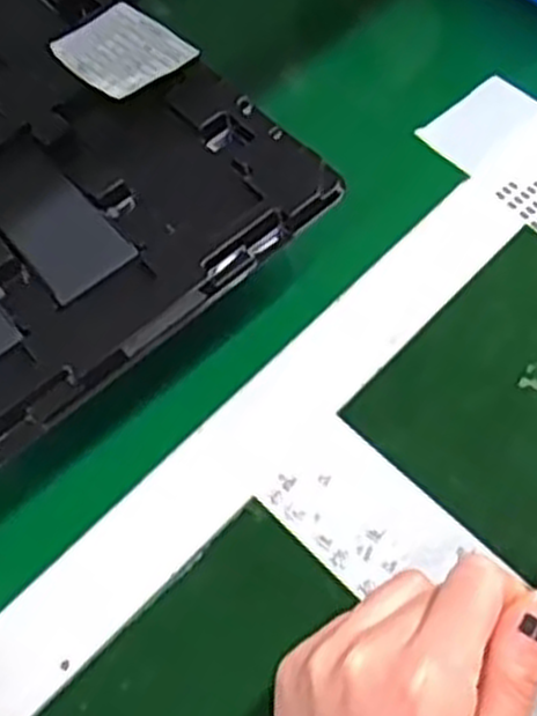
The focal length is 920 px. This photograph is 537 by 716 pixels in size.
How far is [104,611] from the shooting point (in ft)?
1.341

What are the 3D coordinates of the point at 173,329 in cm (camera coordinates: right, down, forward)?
(-3.9, -1.3, 38.8)

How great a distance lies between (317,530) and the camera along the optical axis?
0.411 m

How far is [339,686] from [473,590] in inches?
2.10

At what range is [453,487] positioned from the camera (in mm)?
411

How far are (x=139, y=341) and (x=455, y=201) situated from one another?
19.2 cm

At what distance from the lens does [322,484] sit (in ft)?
1.373

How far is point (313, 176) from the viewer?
0.405m

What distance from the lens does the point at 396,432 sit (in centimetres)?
42.2

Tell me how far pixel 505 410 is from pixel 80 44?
0.274m

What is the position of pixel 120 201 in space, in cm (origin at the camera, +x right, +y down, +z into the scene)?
(-6.6, -7.1, 41.6)

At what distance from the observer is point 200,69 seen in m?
0.443

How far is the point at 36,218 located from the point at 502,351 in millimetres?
222

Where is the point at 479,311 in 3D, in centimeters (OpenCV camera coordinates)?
(10.2, -2.3, 43.9)

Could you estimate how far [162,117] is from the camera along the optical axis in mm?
436

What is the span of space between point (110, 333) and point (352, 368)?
0.390 ft

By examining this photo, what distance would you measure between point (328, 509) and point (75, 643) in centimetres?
11.4

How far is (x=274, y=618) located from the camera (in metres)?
0.396
